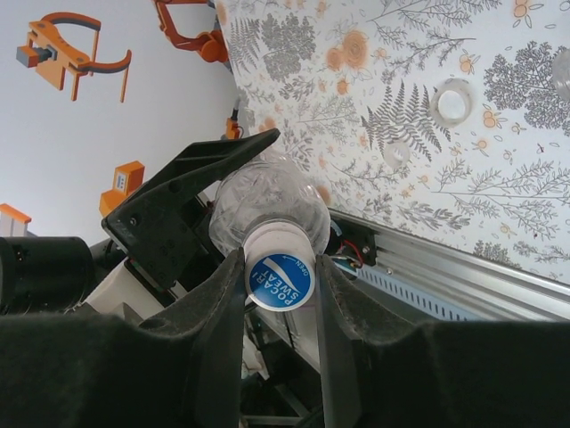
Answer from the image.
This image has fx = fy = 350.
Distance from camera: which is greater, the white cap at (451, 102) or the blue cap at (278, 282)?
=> the white cap
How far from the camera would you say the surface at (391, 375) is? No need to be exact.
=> 5 cm
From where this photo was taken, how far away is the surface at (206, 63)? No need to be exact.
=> 78 cm
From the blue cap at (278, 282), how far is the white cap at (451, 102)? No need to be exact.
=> 32 cm
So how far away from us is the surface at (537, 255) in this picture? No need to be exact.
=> 36 cm
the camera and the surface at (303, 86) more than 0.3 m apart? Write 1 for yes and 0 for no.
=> 1
